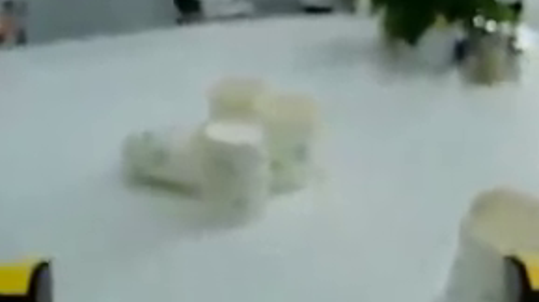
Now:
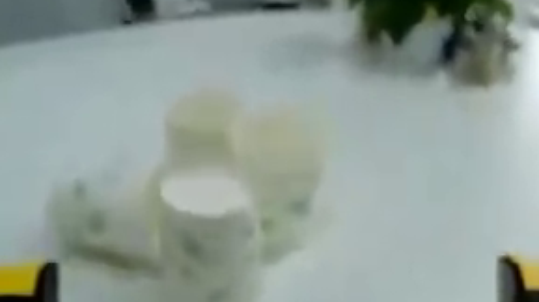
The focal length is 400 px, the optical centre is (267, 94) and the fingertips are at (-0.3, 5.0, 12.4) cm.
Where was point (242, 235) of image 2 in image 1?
[257, 159]
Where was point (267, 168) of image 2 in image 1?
[278, 122]
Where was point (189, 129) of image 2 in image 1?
[226, 98]
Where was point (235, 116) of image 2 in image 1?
[261, 91]
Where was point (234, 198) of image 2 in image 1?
[252, 135]
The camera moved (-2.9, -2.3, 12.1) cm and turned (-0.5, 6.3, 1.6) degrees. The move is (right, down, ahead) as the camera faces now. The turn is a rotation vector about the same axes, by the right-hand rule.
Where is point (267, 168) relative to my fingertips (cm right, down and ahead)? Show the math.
Same point in image 1: (278, 122)
Lens distortion: small
Without the rotation = (278, 122) rotated by (0.5, -6.3, -1.6) degrees = (235, 119)
Shift in y = 119 - 168 = -49 px
Pixels from centre = 119 - 94 = 25 px
Depth = (focal length * move down - pixels from centre * move ahead) / shift = (400 * (-2.3) - 25 * 12.1) / (-49) = (-920 - 302.5) / (-49) = -1222.5 / (-49) = 24.9 cm
Right of the camera = (x - centre x) * depth / focal length = (267 - 267) * 24.9 / 400 = 0.0 cm
Down from the camera = (y - centre y) * depth / focal length = (168 - 94) * 24.9 / 400 = 4.6 cm
From the fingertips = (right, down, depth) - fingertips = (0.0, 4.6, 24.9) - (-0.3, 5.0, 12.4) = (0.3, -0.4, 12.5) cm
Is that point where the fingertips would close? no
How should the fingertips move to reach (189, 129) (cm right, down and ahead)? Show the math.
Same point in image 1: (226, 98)
Lens distortion: small
Without the rotation = (226, 98) rotated by (0.5, -6.3, -1.6) degrees = (181, 96)
Shift in y = 96 - 129 = -33 px
Pixels from centre = 96 - 94 = 2 px
Depth = (focal length * move down - pixels from centre * move ahead) / shift = (400 * (-2.3) - 2 * 12.1) / (-33) = (-920 - 24.2) / (-33) = -944.2 / (-33) = 28.6 cm
Right of the camera = (x - centre x) * depth / focal length = (189 - 267) * 28.6 / 400 = -5.6 cm
Down from the camera = (y - centre y) * depth / focal length = (129 - 94) * 28.6 / 400 = 2.5 cm
From the fingertips = (right, down, depth) - fingertips = (-5.6, 2.5, 28.6) - (-0.3, 5.0, 12.4) = (-5.3, -2.5, 16.2) cm
Is that point where the fingertips would close? no
